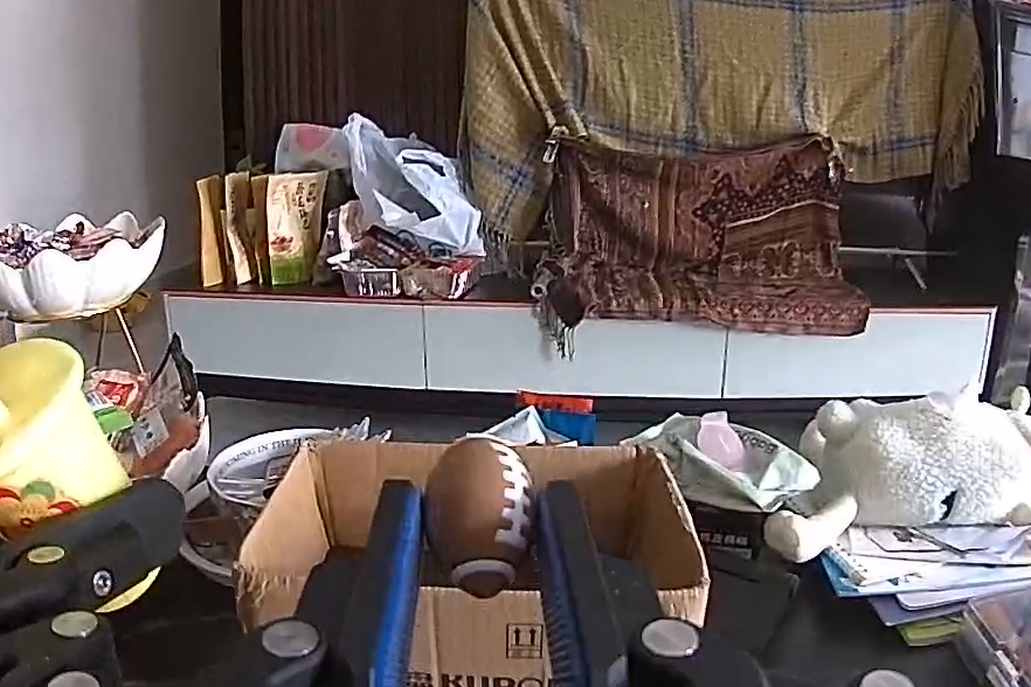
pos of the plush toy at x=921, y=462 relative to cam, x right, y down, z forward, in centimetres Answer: (35.9, 12.4, 49.0)
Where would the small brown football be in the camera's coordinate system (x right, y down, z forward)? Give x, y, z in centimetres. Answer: (0.1, 3.1, 11.4)
